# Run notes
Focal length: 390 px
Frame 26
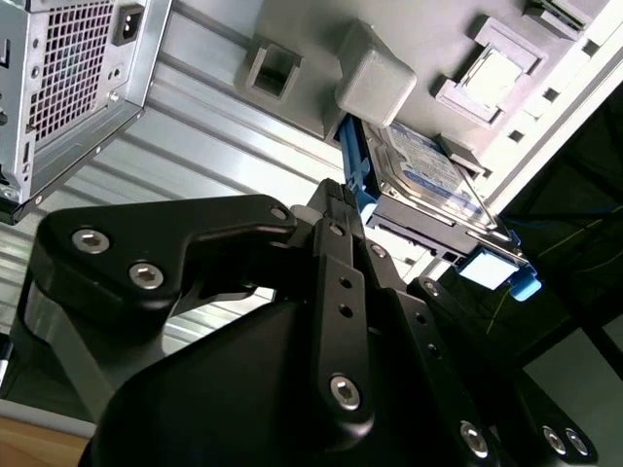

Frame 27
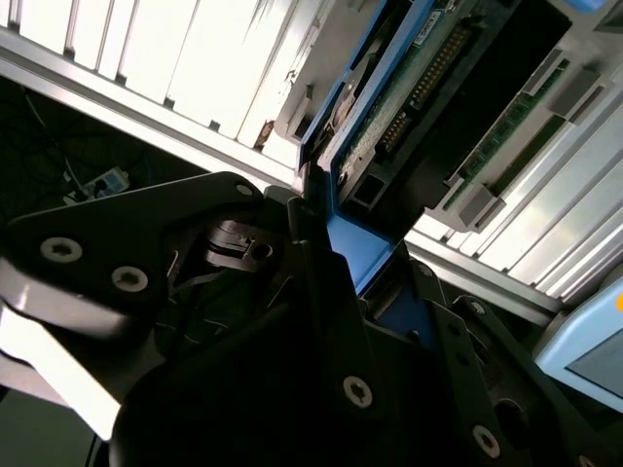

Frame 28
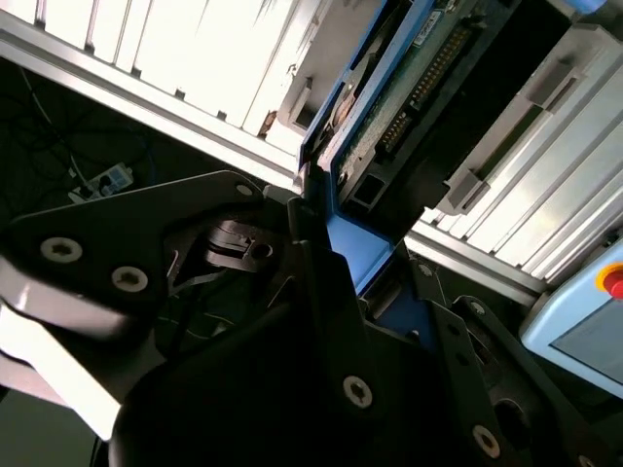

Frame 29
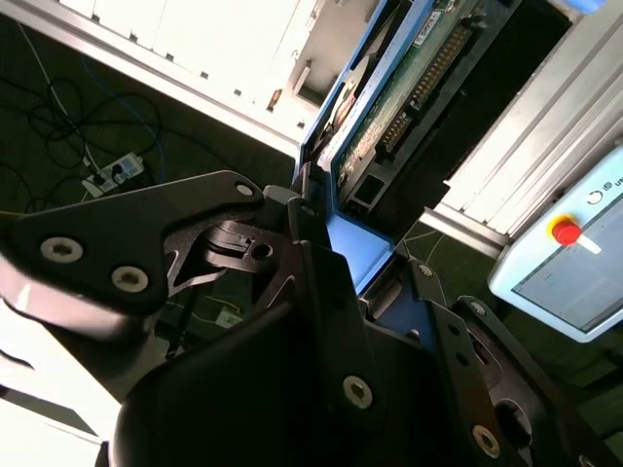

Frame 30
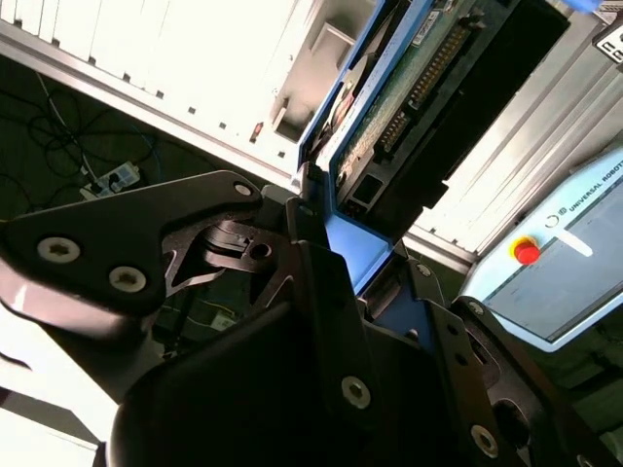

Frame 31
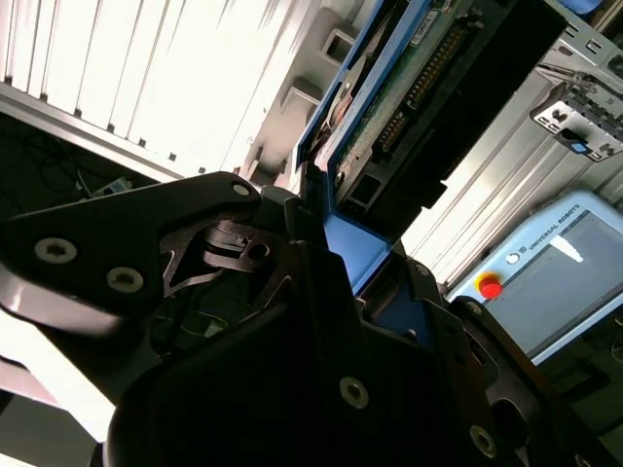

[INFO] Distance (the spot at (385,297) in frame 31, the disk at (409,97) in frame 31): 6 centimeters
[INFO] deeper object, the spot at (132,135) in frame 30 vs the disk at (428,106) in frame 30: The spot at (132,135) in frame 30
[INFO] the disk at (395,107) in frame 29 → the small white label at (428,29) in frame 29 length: 3 centimeters
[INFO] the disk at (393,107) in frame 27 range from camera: 12 centimeters
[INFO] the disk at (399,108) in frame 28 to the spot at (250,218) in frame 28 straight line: 6 centimeters
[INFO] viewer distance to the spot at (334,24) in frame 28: 30 centimeters
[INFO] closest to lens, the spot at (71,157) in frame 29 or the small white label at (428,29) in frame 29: The small white label at (428,29) in frame 29
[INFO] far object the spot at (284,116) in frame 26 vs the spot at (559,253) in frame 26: The spot at (559,253) in frame 26
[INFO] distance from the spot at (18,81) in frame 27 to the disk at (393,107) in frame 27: 32 centimeters
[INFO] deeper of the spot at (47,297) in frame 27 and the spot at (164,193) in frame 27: The spot at (164,193) in frame 27
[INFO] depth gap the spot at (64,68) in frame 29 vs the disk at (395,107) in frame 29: 108 centimeters
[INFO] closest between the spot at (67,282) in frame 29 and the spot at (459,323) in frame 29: The spot at (67,282) in frame 29
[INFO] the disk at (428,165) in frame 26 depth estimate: 26 centimeters
